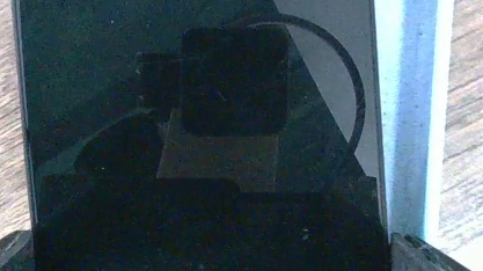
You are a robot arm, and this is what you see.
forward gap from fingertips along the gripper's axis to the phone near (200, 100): 0.2 inches
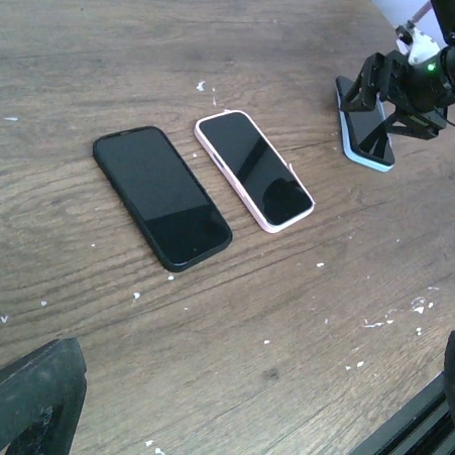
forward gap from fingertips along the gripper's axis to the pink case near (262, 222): 11.6 inches
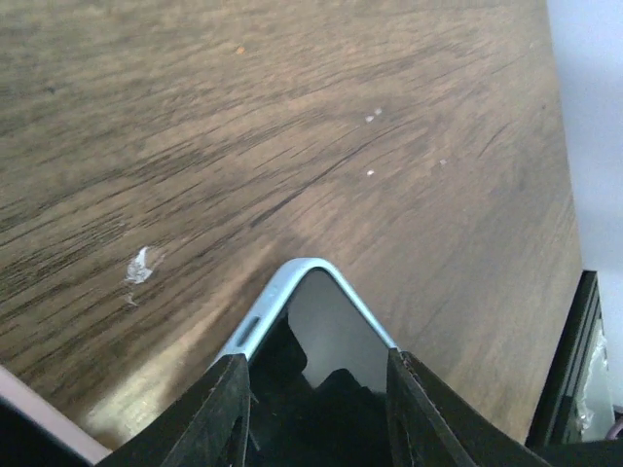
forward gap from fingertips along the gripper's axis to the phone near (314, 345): 1.4 inches
